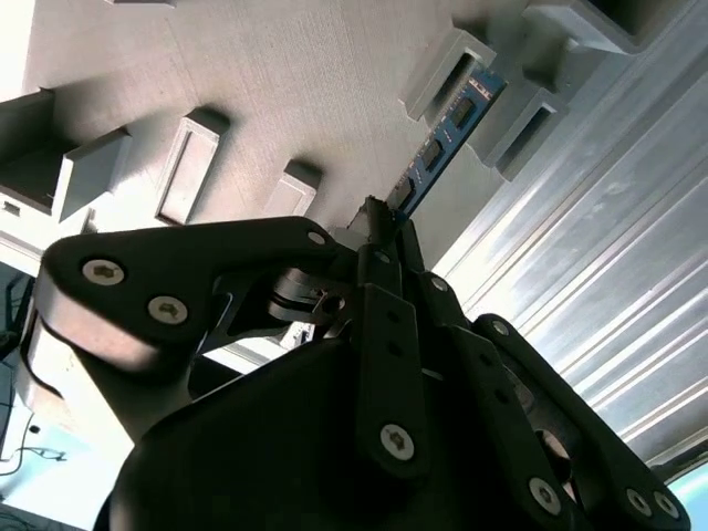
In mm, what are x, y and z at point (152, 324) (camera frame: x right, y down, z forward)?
(-33, 10, 72)

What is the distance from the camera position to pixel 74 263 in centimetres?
7.5

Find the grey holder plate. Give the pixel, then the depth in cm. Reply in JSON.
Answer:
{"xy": [300, 76], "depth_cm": 18.3}

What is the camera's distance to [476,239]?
0.735 feet

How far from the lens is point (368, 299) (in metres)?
0.098

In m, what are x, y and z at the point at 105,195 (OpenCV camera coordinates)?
(-0.123, -0.033, 0.217)

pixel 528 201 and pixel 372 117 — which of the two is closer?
pixel 372 117

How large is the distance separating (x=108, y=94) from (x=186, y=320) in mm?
162

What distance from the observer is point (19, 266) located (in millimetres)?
251

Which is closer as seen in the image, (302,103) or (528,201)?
(302,103)

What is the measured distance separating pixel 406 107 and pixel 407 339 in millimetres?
112

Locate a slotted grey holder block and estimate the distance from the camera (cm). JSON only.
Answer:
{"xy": [449, 70], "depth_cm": 15.8}

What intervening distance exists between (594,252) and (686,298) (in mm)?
63

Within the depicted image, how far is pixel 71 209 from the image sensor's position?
0.186m

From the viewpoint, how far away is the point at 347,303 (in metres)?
0.105

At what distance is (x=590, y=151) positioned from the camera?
19.7 cm

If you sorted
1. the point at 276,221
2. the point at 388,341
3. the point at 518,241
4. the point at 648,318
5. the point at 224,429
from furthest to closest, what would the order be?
the point at 648,318
the point at 518,241
the point at 276,221
the point at 388,341
the point at 224,429

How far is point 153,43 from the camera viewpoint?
0.586ft

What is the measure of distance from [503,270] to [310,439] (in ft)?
0.615
